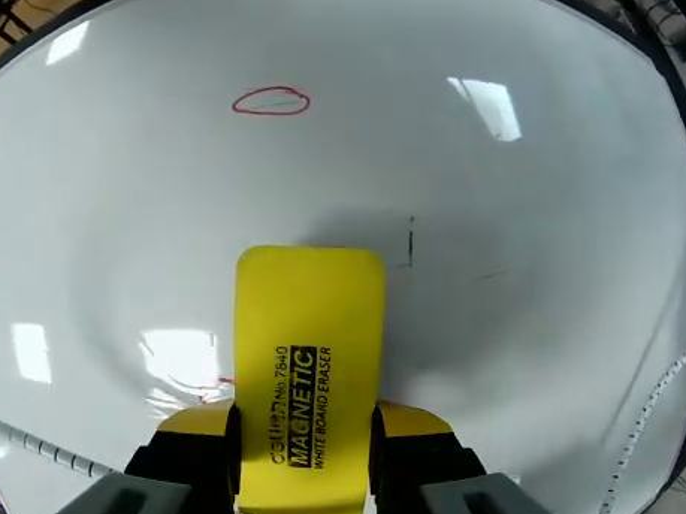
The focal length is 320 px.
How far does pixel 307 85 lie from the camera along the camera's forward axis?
15.5 centimetres

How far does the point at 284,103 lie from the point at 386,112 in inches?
2.14

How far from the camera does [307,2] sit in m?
0.160

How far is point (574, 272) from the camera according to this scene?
15.7 centimetres

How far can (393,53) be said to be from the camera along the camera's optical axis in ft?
0.524

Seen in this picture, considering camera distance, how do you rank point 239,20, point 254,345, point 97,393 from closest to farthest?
point 254,345
point 97,393
point 239,20

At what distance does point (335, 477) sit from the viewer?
8.4 centimetres

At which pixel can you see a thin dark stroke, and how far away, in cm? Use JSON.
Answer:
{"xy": [410, 244], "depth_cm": 15.1}

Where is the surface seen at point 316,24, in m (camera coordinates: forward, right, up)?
(0.159, -0.012, 0.147)

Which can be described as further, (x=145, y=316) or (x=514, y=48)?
(x=514, y=48)

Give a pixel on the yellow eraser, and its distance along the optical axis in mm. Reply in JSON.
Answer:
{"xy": [311, 336], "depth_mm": 88}

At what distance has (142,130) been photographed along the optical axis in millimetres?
148

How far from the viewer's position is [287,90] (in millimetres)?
154

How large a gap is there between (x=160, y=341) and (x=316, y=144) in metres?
0.131

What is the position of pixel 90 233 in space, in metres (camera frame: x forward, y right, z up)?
(0.142, -0.147, 0.015)

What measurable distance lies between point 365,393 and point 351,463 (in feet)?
0.082

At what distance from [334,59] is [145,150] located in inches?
4.75

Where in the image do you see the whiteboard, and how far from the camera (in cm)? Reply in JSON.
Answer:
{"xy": [105, 217], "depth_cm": 14.3}

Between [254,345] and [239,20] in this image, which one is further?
[239,20]

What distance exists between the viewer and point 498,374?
0.490 feet
